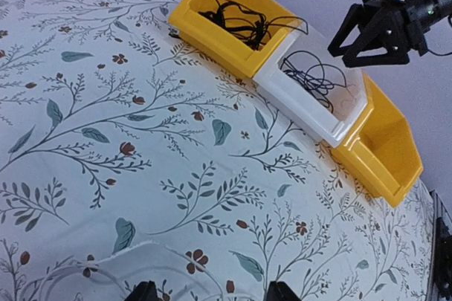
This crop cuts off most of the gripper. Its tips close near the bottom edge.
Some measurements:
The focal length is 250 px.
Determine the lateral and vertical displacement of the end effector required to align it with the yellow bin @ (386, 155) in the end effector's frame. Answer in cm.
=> 27.0 centimeters right, then 4.1 centimeters down.
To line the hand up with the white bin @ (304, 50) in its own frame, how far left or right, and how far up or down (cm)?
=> 14.5 centimeters right, then 9.9 centimeters up.
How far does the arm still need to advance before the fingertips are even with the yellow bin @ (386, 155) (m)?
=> 0.242 meters.
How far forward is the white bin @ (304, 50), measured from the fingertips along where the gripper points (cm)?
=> 33.8 centimeters.
